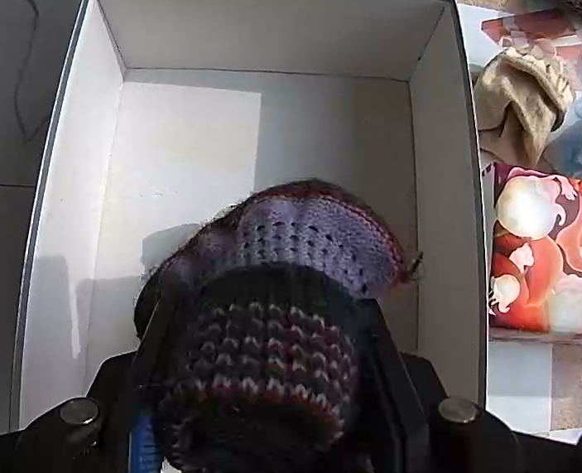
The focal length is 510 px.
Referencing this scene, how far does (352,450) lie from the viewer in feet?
0.29

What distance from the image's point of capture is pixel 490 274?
253mm

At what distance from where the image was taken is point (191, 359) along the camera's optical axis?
8.4 centimetres

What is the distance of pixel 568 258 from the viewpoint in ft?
0.82

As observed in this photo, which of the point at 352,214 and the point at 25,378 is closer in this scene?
the point at 352,214

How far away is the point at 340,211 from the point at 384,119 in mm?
228

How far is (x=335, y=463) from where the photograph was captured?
88 millimetres

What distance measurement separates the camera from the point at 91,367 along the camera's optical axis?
0.928 ft

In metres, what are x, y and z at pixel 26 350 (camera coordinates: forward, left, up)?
(0.197, 0.113, -0.052)

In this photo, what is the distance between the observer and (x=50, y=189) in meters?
0.22

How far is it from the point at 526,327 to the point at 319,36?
0.20 meters

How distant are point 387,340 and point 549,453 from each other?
0.131 feet

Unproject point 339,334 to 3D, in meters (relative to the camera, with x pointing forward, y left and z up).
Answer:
(0.092, -0.009, -0.018)

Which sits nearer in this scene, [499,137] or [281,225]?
[281,225]

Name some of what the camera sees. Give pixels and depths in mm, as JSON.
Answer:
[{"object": "open white box", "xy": [269, 19], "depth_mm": 276}, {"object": "striped knitted sock", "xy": [269, 326], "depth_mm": 87}]

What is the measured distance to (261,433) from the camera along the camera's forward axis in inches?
3.11

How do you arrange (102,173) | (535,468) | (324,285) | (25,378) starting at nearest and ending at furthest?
1. (535,468)
2. (324,285)
3. (25,378)
4. (102,173)

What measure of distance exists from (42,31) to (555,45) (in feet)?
3.23
